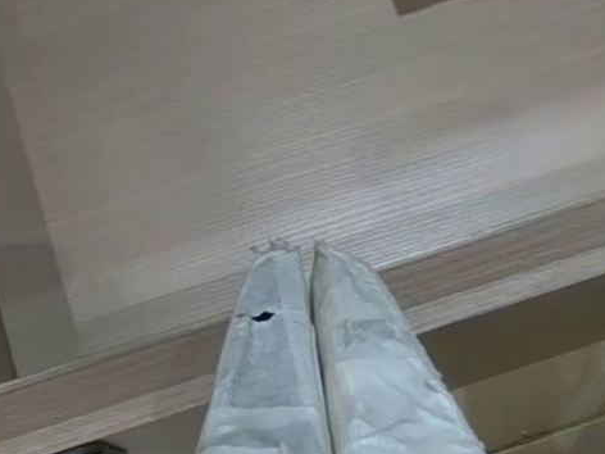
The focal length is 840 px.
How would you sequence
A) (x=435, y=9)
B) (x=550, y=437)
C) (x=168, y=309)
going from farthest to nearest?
(x=550, y=437), (x=435, y=9), (x=168, y=309)

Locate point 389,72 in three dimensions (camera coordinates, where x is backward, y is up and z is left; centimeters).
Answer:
(-43.0, 7.6, -4.1)

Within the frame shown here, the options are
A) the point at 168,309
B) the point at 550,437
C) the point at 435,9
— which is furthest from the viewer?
the point at 550,437

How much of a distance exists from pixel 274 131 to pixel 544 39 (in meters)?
0.15

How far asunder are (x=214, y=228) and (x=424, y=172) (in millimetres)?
106

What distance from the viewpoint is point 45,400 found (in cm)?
17.1

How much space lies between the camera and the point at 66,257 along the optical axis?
1.268ft

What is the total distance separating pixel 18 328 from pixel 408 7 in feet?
0.83

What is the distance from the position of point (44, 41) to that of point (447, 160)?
211 mm

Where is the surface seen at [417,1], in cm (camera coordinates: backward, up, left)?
(-44.4, 11.3, -5.6)

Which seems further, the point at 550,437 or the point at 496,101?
the point at 550,437

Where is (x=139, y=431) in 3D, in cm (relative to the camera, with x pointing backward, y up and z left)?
(-17.5, -4.5, 3.6)

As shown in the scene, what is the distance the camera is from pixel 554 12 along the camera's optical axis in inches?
17.61

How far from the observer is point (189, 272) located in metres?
0.39

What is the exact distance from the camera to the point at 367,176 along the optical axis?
411 mm

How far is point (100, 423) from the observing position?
169 millimetres

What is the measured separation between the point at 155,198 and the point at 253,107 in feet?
0.22

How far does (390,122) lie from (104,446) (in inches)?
10.95

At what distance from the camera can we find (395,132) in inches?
16.52

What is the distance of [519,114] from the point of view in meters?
0.43

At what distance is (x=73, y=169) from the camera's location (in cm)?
40.1

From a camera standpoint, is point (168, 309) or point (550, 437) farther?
point (550, 437)
